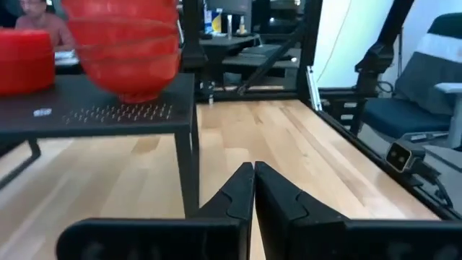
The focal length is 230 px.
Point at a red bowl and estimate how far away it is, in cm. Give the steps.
Location: (135, 79)
Edges: (95, 83), (175, 75)
Apparent size = √((175 - 95)² + (83 - 75)²) = 80 px
Actual size ≈ 8.7 cm
Distance from the camera = focal length · actual size / apparent size = 230 · 8.7 / 80 = 25.0 cm
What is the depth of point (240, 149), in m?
0.489
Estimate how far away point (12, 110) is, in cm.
25.3
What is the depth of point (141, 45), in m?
0.238
